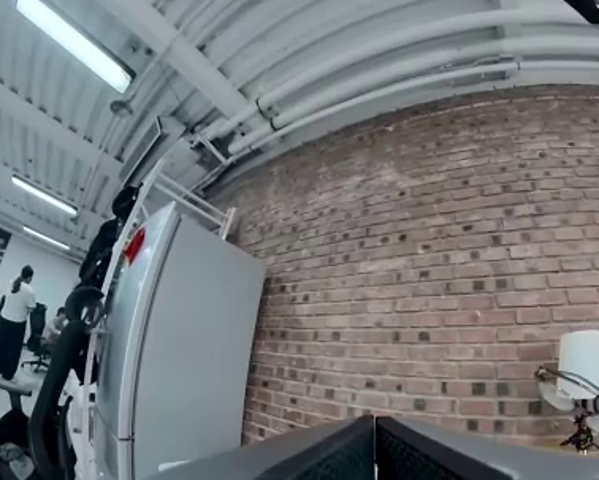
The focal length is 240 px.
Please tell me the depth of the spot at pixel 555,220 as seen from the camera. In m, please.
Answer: Somewhere near 0.560m.
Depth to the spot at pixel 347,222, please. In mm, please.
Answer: The depth is 1151mm.
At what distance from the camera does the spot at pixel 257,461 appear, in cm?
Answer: Depth: 5.6cm.
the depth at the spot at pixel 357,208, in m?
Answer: About 1.161m from the camera.
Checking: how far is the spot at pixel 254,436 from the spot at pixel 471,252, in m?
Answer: About 1.235m apart.
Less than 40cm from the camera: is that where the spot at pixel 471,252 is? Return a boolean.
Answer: false
